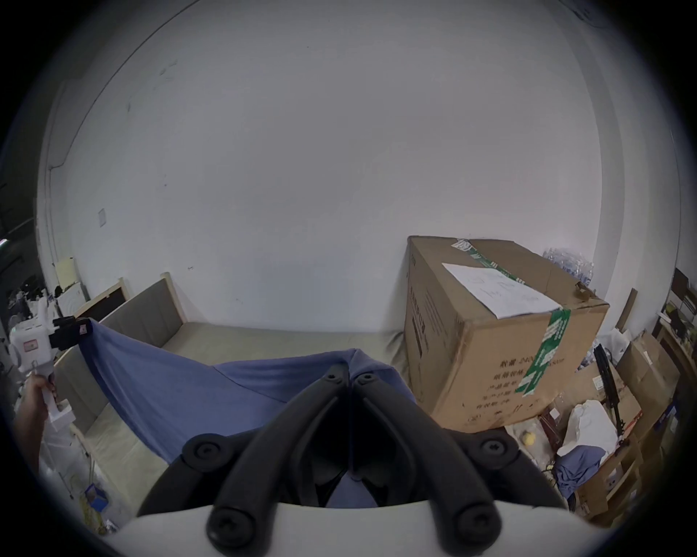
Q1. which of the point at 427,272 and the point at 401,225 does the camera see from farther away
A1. The point at 401,225

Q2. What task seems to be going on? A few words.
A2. Spreading or folding a blue cloth

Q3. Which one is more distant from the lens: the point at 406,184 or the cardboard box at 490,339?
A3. The point at 406,184

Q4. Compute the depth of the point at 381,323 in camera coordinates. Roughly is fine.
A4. Approximately 1057 mm

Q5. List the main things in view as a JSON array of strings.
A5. ["black gripper fingers", "blue cloth", "large cardboard box", "paper sheet", "green tape", "greenish-beige padded seat", "white handheld device", "hand", "white wall"]

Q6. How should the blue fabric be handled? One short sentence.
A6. Grip it by an edge or corner and move slowly so it doesn't snag or bunch up.

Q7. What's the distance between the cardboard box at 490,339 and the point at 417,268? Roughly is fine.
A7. Approximately 442 mm

